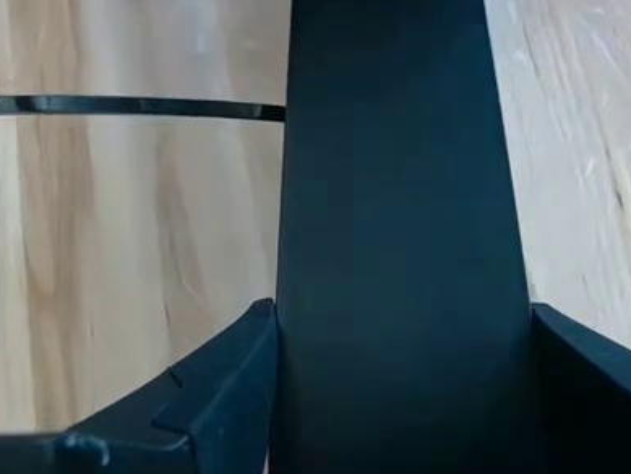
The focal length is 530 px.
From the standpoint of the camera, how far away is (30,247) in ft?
0.673

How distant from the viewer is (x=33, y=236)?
8.12 inches

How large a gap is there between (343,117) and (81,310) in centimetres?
13.2

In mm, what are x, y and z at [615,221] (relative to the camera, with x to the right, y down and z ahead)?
(102, -5, 171)

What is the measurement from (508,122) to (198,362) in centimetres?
15.2

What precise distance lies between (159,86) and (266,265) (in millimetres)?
87

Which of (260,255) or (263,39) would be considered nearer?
(260,255)

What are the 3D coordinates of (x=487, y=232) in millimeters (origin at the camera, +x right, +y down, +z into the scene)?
(33, -1, 97)

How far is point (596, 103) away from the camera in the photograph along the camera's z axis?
0.599 feet

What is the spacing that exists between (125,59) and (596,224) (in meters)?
0.192

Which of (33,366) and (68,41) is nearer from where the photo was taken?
(33,366)

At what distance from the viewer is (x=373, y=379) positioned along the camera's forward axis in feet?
0.288

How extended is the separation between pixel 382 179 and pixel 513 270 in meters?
0.031

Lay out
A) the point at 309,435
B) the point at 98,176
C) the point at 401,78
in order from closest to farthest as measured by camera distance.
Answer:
the point at 309,435, the point at 401,78, the point at 98,176

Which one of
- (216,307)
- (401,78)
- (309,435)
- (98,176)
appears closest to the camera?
(309,435)

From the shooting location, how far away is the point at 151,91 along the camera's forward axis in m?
0.215

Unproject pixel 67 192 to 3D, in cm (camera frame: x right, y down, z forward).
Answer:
(-9.5, -1.7, 20.9)

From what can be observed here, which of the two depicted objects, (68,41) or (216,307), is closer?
(216,307)

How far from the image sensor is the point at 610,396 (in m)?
0.069

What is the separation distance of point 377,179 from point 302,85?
30 millimetres

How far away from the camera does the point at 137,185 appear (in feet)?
0.673

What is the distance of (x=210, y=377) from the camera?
0.071 m

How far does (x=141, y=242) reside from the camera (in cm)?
19.8
